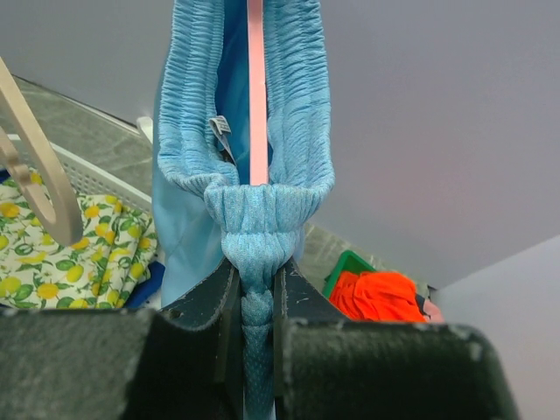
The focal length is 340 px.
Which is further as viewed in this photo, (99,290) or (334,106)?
(334,106)

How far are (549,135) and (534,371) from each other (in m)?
0.39

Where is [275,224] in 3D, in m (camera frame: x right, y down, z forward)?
(-0.001, 0.004, 0.109)

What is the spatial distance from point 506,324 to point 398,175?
1.170ft

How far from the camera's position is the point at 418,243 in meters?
0.75

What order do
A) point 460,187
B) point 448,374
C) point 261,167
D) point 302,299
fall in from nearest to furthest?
1. point 448,374
2. point 302,299
3. point 261,167
4. point 460,187

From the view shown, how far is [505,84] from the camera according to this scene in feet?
1.58

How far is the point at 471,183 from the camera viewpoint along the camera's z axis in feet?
2.00

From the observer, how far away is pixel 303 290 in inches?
3.72

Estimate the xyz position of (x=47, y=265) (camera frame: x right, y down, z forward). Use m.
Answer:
(-0.299, 0.069, 0.439)

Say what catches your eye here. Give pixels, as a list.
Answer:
- salmon-pink hanger (255, 87)

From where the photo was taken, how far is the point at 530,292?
2.084 feet

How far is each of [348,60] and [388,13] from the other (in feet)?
0.27

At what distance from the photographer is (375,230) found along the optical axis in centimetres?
75.9

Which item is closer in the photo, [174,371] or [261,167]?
[174,371]

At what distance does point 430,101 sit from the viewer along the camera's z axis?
52.5 centimetres

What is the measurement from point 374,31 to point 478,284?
1.912ft

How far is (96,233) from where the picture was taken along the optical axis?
19.16 inches
